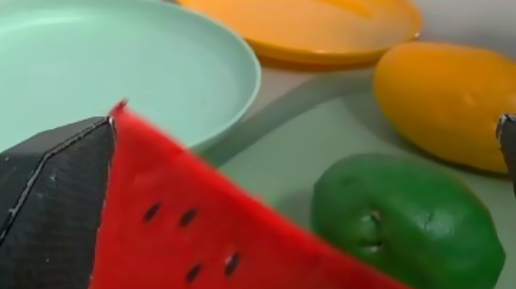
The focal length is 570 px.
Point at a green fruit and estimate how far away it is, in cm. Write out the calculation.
Pixel: (398, 213)
Edges: (325, 172), (501, 270)
Size in pixels = √((501 − 325)² + (270 − 172)²) = 201 px
Physical size ≈ 7.1 cm
Distance from the camera = focal length × physical size / size in pixels = 570 × 7.1 / 201 = 20.1 cm
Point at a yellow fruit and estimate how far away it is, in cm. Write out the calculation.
Pixel: (444, 94)
Edges: (467, 164), (495, 52)
Size in pixels = √((495 − 467)² + (164 − 52)²) = 115 px
Physical size ≈ 5.9 cm
Distance from the camera = focal length × physical size / size in pixels = 570 × 5.9 / 115 = 29.2 cm
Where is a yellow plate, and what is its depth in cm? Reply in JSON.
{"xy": [301, 10], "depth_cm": 46.6}
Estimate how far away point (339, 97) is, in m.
0.344
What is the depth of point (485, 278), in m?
0.197
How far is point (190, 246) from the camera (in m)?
0.155
